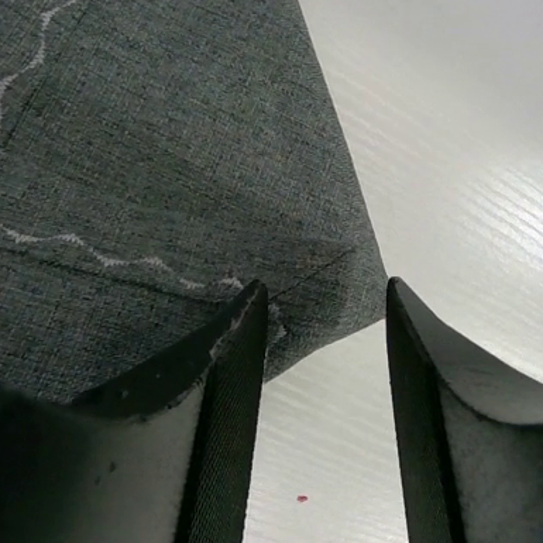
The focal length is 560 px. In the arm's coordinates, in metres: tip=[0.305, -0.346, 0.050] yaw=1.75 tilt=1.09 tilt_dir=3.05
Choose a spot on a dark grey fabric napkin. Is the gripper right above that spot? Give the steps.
Dark grey fabric napkin: at (109, 143)
Going straight down, the gripper lands at: (280, 293)
Error right in the image: about -0.054 m
Error up in the image: about 0.040 m
Image right, in the arm's axes = (cos(yaw), sin(yaw)) = (cos(1.75), sin(1.75)) = (-0.178, 0.984)
Image up, in the arm's axes = (-sin(yaw), cos(yaw)) = (-0.984, -0.178)
Move = error right * image right + error up * image up = -0.054 * (-0.178, 0.984) + 0.040 * (-0.984, -0.178) = (-0.030, -0.060) m
Target = tip + move = (0.305, -0.346) + (-0.030, -0.060) = (0.275, -0.406) m
Length of the move = sqrt((-0.030)^2 + (-0.060)^2) = 0.067 m
Lined up (within 0.02 m)? 0.067 >= 0.02, so no
